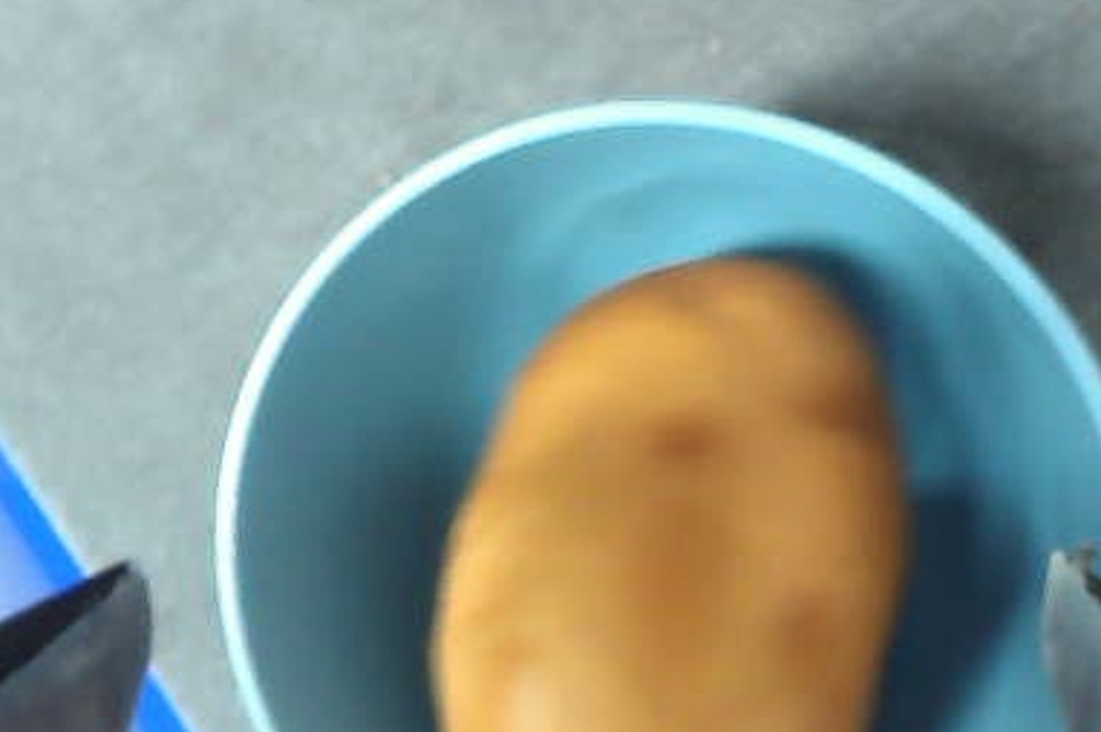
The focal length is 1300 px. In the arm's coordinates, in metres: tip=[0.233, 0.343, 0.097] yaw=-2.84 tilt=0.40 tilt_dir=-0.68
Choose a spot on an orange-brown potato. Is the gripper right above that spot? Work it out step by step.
Orange-brown potato: at (672, 586)
Where the gripper would land: (653, 559)
Gap right in the image ~ 0.003 m
Gap up in the image ~ -0.003 m
Image right, in the arm's axes = (cos(yaw), sin(yaw)) = (cos(-2.84), sin(-2.84)) = (-0.955, -0.297)
Image up, in the arm's axes = (-sin(yaw), cos(yaw)) = (0.297, -0.955)
Move = gap right * image right + gap up * image up = 0.003 * (-0.955, -0.297) + (-0.003) * (0.297, -0.955) = (-0.004, 0.002) m
New position = tip + move = (0.233, 0.343) + (-0.004, 0.002) = (0.229, 0.345) m
Length of the move = sqrt((-0.004)**2 + 0.002**2) = 0.004 m
Lined up (within 0.02 m)? 0.004 < 0.02, so yes
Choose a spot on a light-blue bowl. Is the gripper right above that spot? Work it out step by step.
Light-blue bowl: at (353, 520)
Where the gripper would land: (653, 559)
Gap right in the image ~ -0.051 m
Gap up in the image ~ -0.004 m
Image right, in the arm's axes = (cos(yaw), sin(yaw)) = (cos(-2.84), sin(-2.84)) = (-0.955, -0.297)
Image up, in the arm's axes = (-sin(yaw), cos(yaw)) = (0.297, -0.955)
Move = gap right * image right + gap up * image up = -0.051 * (-0.955, -0.297) + (-0.004) * (0.297, -0.955) = (0.048, 0.019) m
New position = tip + move = (0.233, 0.343) + (0.048, 0.019) = (0.281, 0.362) m
Length of the move = sqrt(0.048**2 + 0.019**2) = 0.052 m
Lined up (within 0.02 m)? 0.052 >= 0.02, so no
